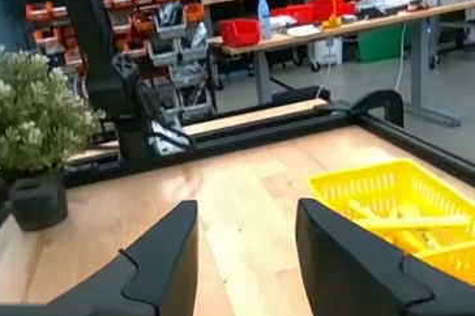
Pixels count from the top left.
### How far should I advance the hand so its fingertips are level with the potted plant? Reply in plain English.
13.7 inches in the pointing direction.

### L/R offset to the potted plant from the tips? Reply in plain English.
Maybe 8.0 inches left.

